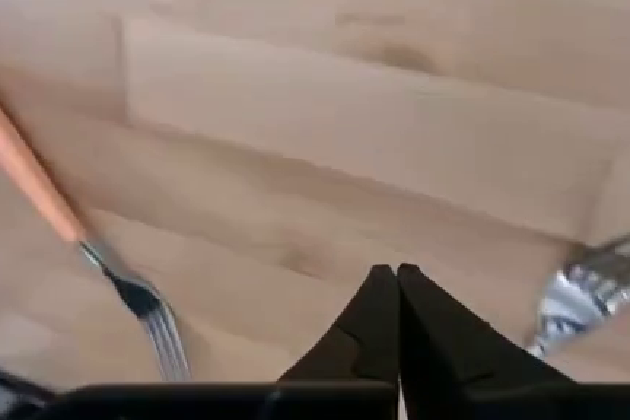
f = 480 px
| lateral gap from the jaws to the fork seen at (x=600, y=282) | 0.074 m right |
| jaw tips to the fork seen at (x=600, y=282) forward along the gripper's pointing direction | 0.047 m |
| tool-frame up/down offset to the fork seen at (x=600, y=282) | 0.027 m down |
